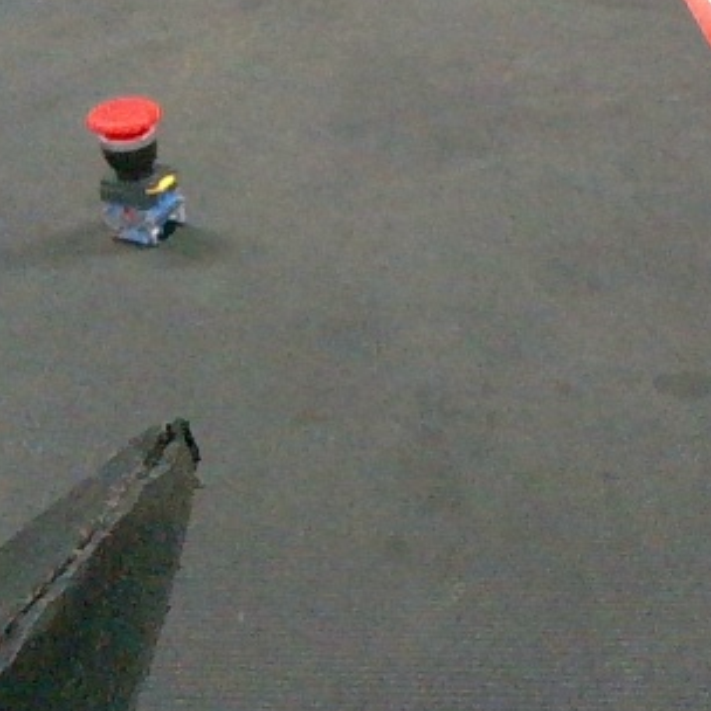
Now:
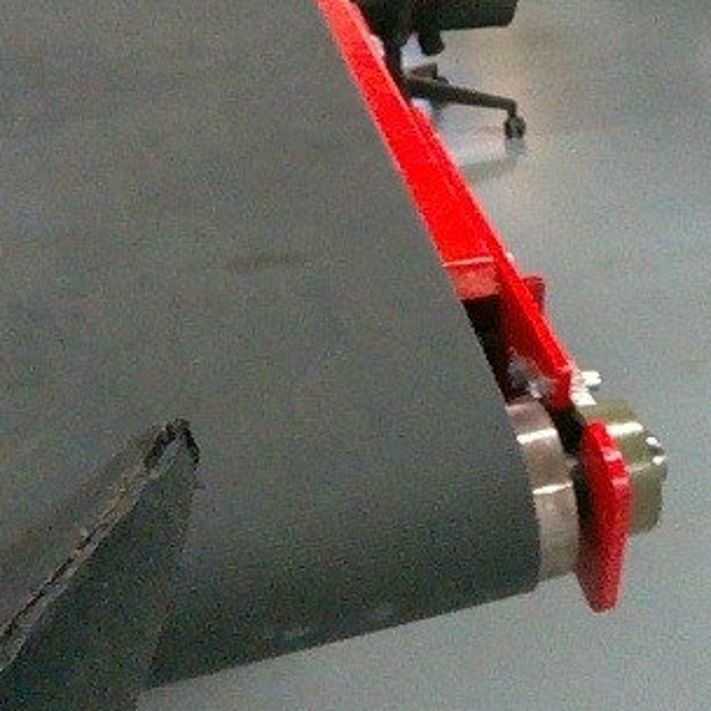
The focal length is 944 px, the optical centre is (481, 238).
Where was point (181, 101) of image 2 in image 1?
[573, 147]
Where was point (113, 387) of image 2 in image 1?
[542, 531]
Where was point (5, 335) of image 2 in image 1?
[416, 430]
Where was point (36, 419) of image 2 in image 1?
[458, 559]
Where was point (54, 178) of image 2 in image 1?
[449, 227]
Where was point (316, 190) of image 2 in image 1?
out of view
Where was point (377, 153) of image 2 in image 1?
out of view
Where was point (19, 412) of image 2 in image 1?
[439, 545]
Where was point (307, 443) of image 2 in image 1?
out of view
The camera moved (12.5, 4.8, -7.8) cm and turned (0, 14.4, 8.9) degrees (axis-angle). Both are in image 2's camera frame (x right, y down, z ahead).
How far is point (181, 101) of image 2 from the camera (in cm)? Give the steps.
In image 1: (573, 147)
Lens distortion: small
Corrected for the turn = (573, 147) rotated by (0, -14.4, -8.9) degrees = (320, 152)
Parallax in x = 320 - 181 = 139 px
Pixels from centre = 320 - 481 = -161 px
Depth = (focal length * move right - pixels from centre * move ahead) / parallax = (944 * 12.5 - (-161) * (-7.8)) / 139 = (11800 - 1255.8) / 139 = 10544.2 / 139 = 75.9 cm
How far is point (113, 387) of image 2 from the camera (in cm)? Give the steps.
In image 1: (542, 531)
Lens distortion: small
Corrected for the turn = (542, 531) rotated by (0, -14.4, -8.9) degrees = (349, 539)
Parallax in x = 349 - 113 = 236 px
Pixels from centre = 349 - 481 = -132 px
Depth = (focal length * move right - pixels from centre * move ahead) / parallax = (944 * 12.5 - (-132) * (-7.8)) / 236 = (11800 - 1029.6) / 236 = 10770.4 / 236 = 45.6 cm
